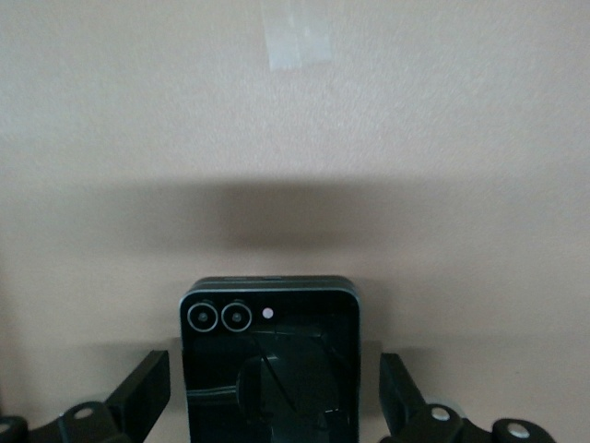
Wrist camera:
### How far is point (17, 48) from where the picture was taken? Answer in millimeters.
Around 133 mm

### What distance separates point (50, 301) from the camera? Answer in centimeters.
Around 15.2 cm

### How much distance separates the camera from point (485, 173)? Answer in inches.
Around 5.6 in

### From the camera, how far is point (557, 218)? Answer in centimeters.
Around 14.5 cm

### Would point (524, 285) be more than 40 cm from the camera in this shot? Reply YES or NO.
NO

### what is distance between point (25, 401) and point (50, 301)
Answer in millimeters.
Around 51 mm

